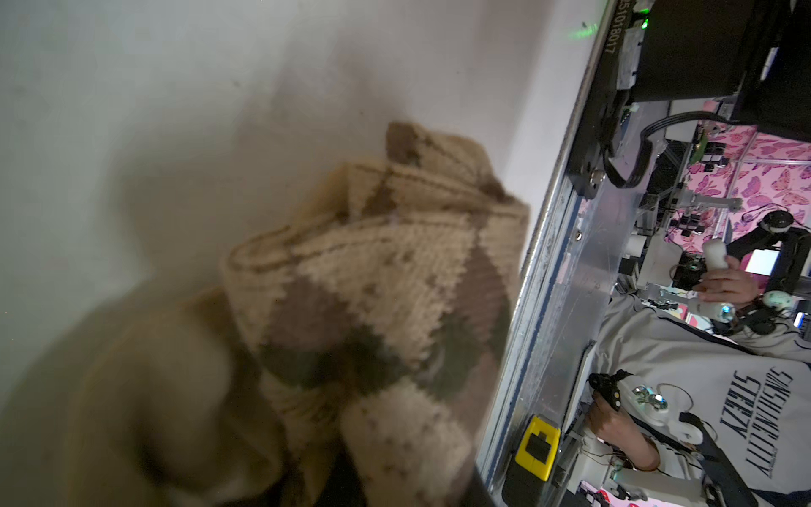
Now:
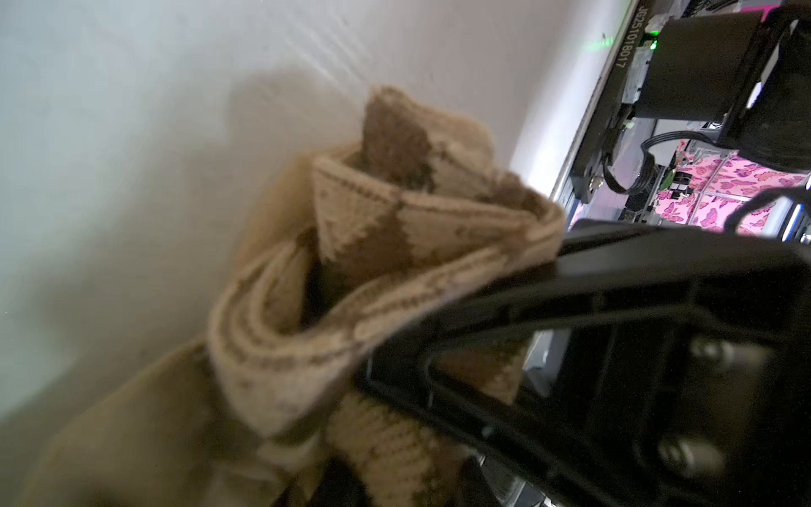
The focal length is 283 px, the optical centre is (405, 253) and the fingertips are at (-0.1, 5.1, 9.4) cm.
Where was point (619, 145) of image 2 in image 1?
[621, 134]
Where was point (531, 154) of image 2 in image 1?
[521, 158]
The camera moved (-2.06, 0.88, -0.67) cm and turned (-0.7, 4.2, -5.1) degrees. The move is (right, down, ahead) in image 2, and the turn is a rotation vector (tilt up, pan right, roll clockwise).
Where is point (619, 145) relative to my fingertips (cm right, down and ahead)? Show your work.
Match in image 1: (621, 134)
Lens distortion: small
Corrected for the turn = (621, 134) rotated by (0.7, -4.2, 5.1) degrees = (600, 154)
Shift in x = 600 − 619 = -19 px
Pixels from centre = 600 − 405 = 195 px
Depth = (focal length × move right − pixels from centre × move ahead) / shift = (283 × (-2.06) − 195 × (-0.67)) / (-19) = (-582.98 − (-130.65)) / (-19) = -452.33 / (-19) = 23.8 cm
Right of the camera ≈ 18.0 cm
Down from the camera ≈ -8.5 cm
Offset = (right, down, depth) − fingertips = (18.0, -8.5, 23.8) − (-0.1, 5.1, 9.4) = (18.1, -13.6, 14.4) cm
Between the fingers? no
